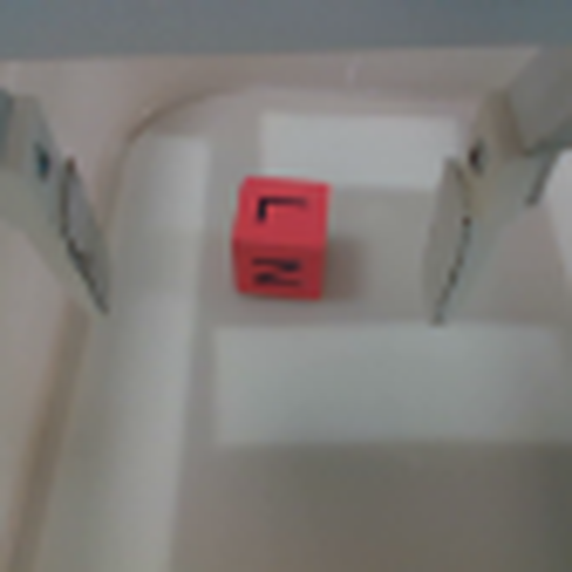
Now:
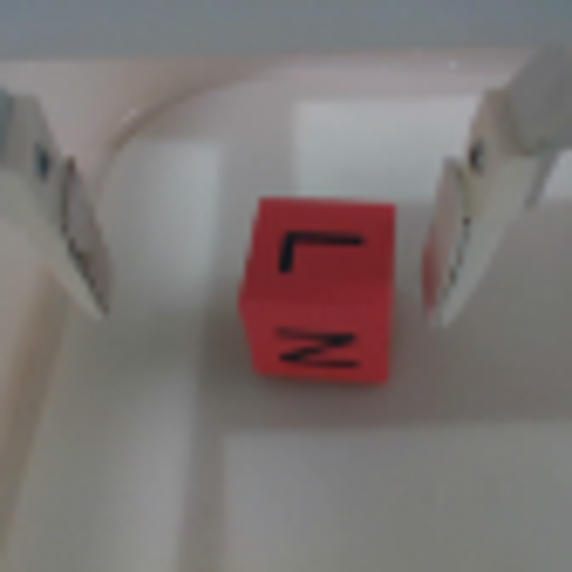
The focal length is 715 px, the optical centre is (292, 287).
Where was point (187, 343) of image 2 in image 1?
[189, 270]
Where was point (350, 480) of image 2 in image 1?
[294, 353]
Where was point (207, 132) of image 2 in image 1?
[201, 129]
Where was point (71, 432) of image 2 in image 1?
[115, 322]
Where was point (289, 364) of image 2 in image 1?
[258, 283]
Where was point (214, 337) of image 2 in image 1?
[208, 267]
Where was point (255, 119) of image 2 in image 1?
[235, 121]
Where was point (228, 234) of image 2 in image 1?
[216, 201]
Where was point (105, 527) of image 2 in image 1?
[141, 376]
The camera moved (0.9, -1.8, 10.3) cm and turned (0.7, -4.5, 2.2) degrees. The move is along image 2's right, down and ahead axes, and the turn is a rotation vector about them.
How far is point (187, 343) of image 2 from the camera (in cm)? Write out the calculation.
In image 1: (189, 270)
Lens distortion: small
With the camera's turn undone = (189, 270) rotated by (-0.7, 4.5, -2.2) degrees = (245, 282)
Parallax in y = 282 - 343 = -61 px
Pixels from centre = 282 - 287 = -5 px
Depth = (focal length · move down - pixels from centre · move ahead) / parallax = (715 · (-1.8) - (-5) · 10.3) / (-61) = (-1287 - (-51.5)) / (-61) = -1235.5 / (-61) = 20.3 cm
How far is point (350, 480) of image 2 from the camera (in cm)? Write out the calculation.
In image 1: (294, 353)
Lens distortion: small
With the camera's turn undone = (294, 353) rotated by (-0.7, 4.5, -2.2) degrees = (353, 361)
Parallax in y = 361 - 480 = -119 px
Pixels from centre = 361 - 287 = 74 px
Depth = (focal length · move down - pixels from centre · move ahead) / parallax = (715 · (-1.8) - 74 · 10.3) / (-119) = (-1287 - 762.2) / (-119) = -2049.2 / (-119) = 17.2 cm
